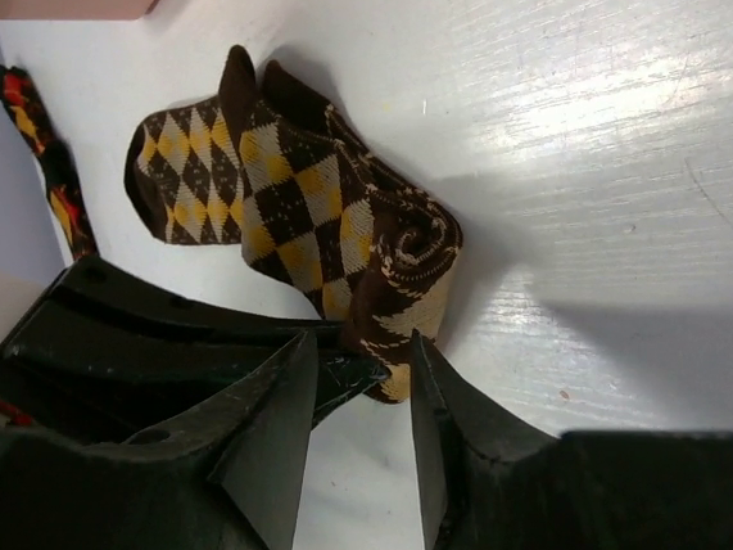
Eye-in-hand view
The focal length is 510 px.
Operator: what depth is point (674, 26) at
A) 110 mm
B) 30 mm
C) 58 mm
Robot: A
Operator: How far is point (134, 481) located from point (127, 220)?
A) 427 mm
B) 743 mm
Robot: A
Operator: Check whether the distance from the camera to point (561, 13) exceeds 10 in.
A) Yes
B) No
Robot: B
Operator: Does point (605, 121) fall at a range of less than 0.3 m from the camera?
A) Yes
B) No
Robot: A
